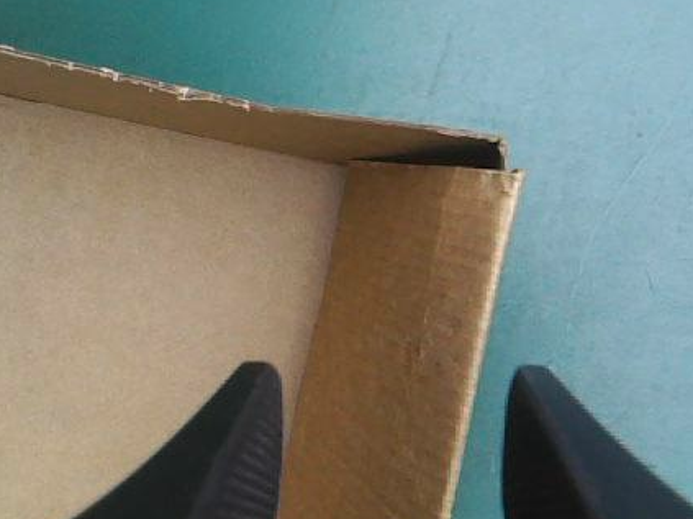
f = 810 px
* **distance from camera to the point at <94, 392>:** 0.301m
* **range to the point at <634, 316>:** 0.295m
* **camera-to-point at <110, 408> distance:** 0.301m
